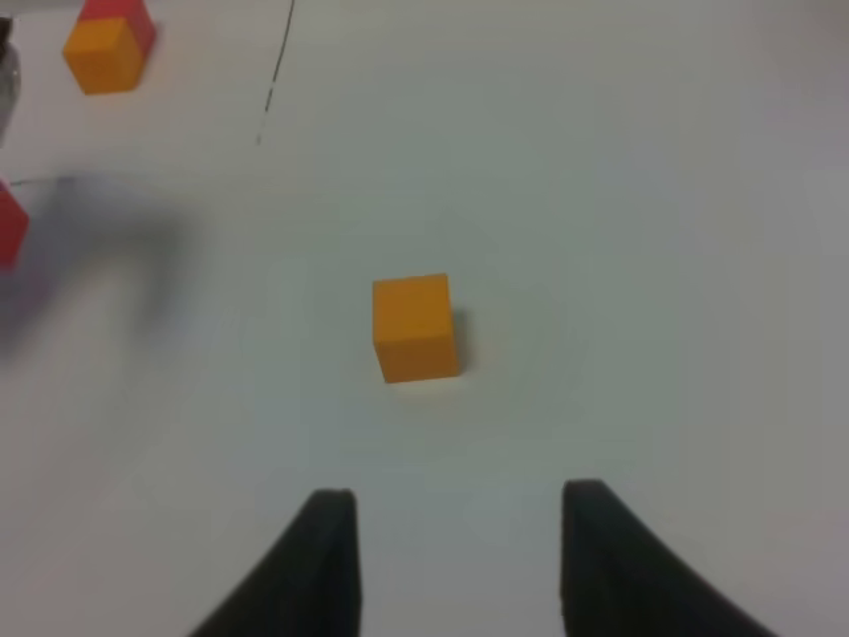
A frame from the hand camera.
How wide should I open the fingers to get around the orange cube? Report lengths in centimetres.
4.0 cm
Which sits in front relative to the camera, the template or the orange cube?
the orange cube
